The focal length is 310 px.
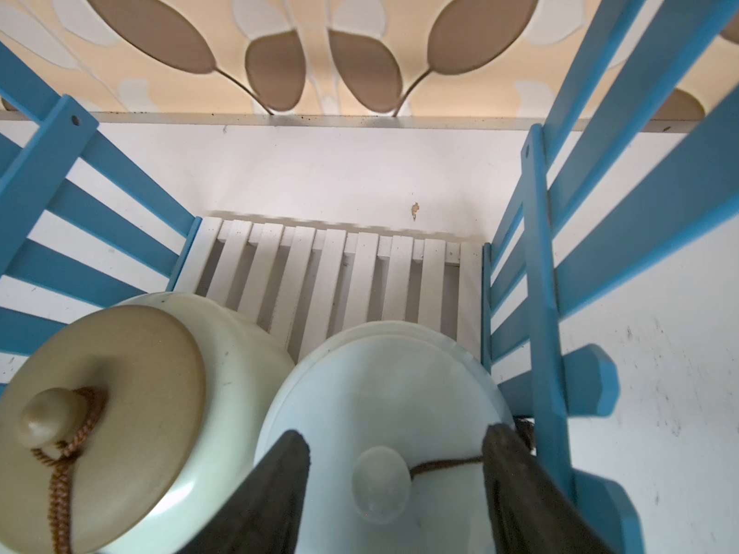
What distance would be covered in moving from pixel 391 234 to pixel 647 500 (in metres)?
0.28

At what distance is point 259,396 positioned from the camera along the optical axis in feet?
0.56

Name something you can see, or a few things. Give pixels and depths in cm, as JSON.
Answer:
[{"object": "tassel", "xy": [61, 499], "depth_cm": 13.1}]

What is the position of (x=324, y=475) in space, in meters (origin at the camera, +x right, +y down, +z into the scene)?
(-0.016, 0.068, 0.117)

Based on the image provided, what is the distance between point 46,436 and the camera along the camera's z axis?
127 mm

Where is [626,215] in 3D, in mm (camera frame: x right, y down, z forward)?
(77, -17, 87)

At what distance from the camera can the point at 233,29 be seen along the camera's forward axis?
30.4cm

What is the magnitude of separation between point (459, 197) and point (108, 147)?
288mm

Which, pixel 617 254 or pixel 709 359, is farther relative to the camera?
pixel 709 359

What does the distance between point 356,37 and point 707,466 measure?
0.45m

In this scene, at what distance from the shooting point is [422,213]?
313mm

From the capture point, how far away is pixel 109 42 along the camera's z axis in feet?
1.08

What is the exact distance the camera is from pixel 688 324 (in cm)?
24.9

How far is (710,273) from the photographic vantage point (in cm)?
26.3

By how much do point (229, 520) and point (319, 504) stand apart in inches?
2.29

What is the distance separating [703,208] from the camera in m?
0.06

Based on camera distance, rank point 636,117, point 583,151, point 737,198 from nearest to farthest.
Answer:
1. point 737,198
2. point 636,117
3. point 583,151

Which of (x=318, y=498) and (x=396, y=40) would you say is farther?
(x=396, y=40)
